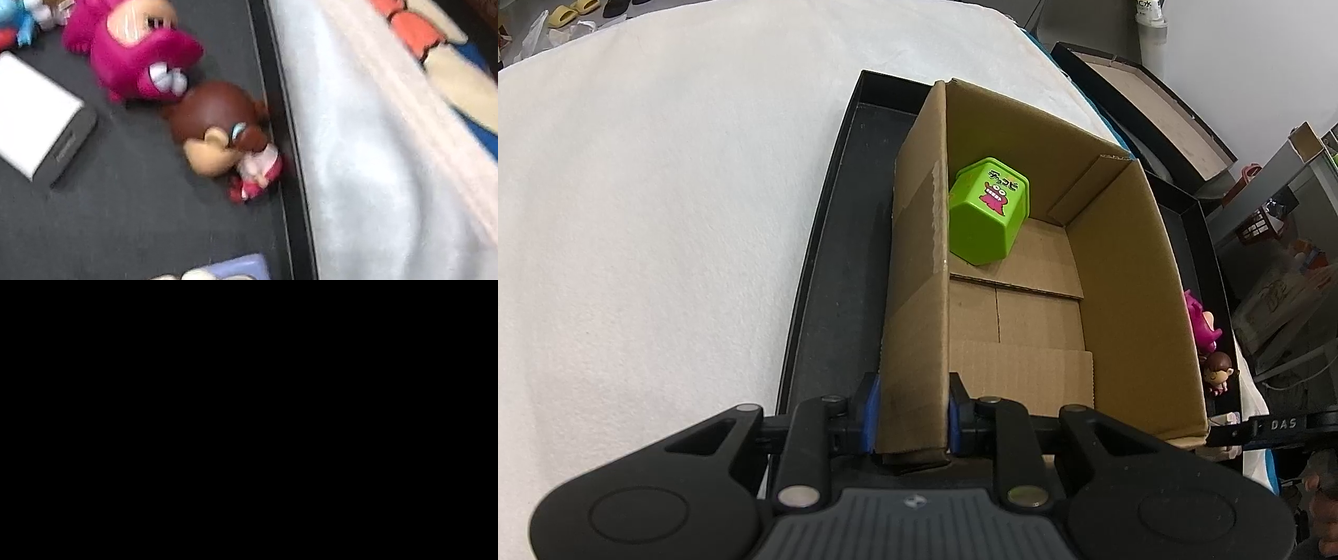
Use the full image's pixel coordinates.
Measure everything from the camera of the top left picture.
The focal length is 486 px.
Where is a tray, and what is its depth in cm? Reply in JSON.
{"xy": [19, 242], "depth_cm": 19.9}
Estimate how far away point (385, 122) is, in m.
0.17
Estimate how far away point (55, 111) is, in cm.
18.1
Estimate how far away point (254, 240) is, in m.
0.19
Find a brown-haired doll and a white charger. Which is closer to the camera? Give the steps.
Brown-haired doll: at (228, 144), depth ≈ 15.9 cm
White charger: at (28, 122), depth ≈ 18.2 cm
Comparison: 15.9 < 18.2
Closer to the camera: brown-haired doll
